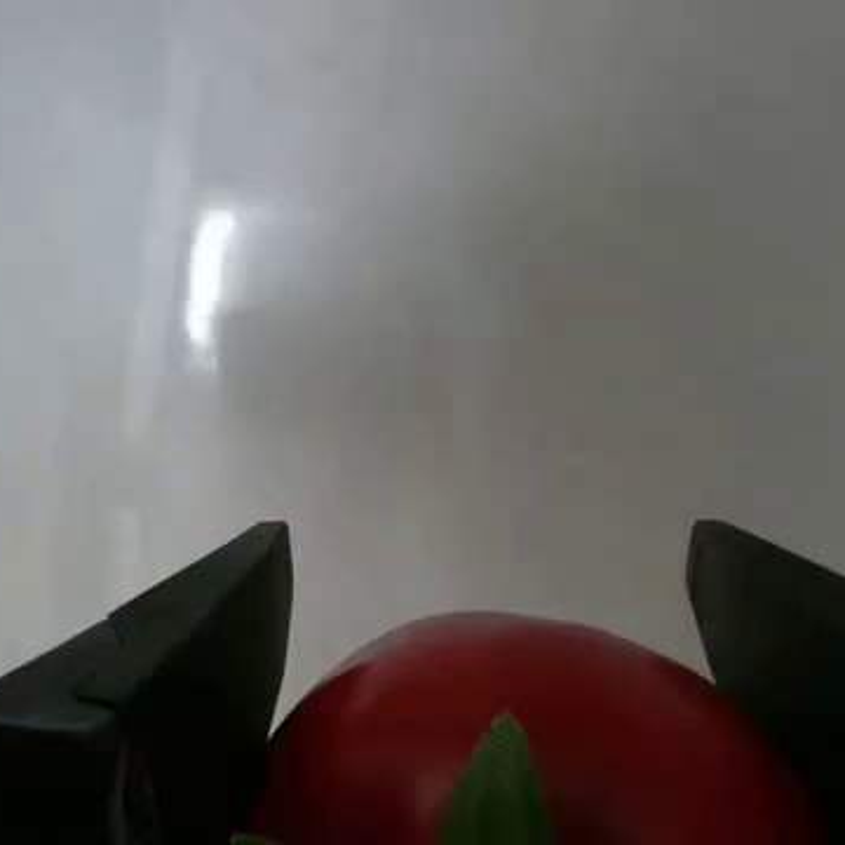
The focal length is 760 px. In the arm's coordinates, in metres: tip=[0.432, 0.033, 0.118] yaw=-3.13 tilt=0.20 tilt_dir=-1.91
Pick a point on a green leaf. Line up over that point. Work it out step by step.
Green leaf: pixel (496, 810)
Spot straight below the gripper: (493, 561)
Offset right in the image ≈ -0.007 m
Offset up in the image ≈ -0.006 m
Image right, in the arm's axes = (cos(yaw), sin(yaw)) = (cos(-3.13), sin(-3.13)) = (-1.000, -0.012)
Image up, in the arm's axes = (-sin(yaw), cos(yaw)) = (0.012, -1.000)
Move = offset right × image right + offset up × image up = -0.007 × (-1.000, -0.012) + (-0.006) × (0.012, -1.000) = (0.007, 0.006) m
New position = tip + move = (0.432, 0.033) + (0.007, 0.006) = (0.439, 0.039) m
Distance to move = √(0.007² + 0.006²) = 0.009 m
Lined up before moving (within 0.02 m)? 0.009 < 0.02, so yes
